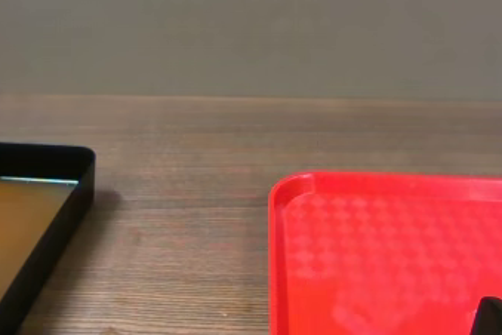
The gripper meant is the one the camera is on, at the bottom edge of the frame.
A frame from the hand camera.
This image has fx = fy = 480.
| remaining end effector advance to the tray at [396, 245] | 231mm |
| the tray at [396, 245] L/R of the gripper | right |
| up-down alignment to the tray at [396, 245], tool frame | down by 152mm |
